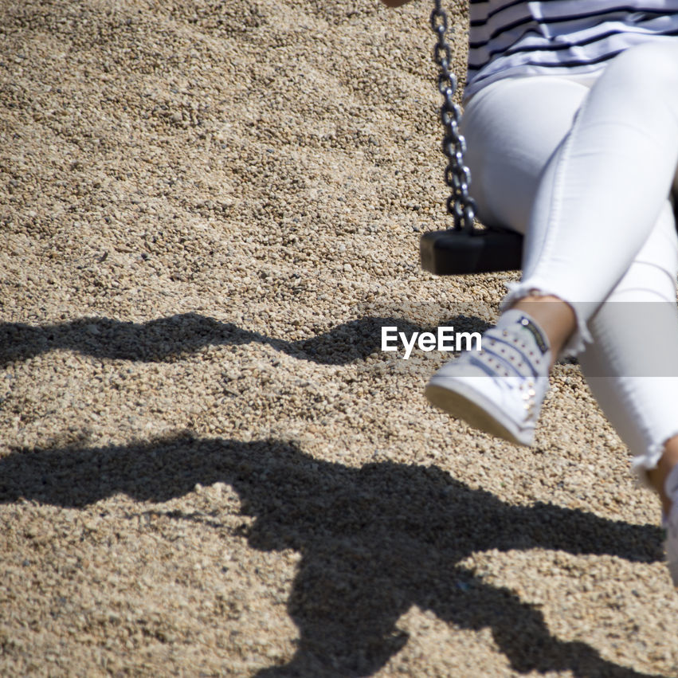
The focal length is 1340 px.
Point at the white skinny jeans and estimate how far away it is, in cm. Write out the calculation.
Position in the image: (622, 206)
Edges: (629, 50), (634, 469)
Size in the image = sqrt((634 - 629)^2 + (469 - 50)^2) = 419 px
True size: about 39.6 cm
Depth = focal length * true size / size in the image = 1340 * 39.6 / 419 = 126.6 cm
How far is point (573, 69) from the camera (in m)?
1.375
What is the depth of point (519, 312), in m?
1.176
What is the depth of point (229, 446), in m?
1.576
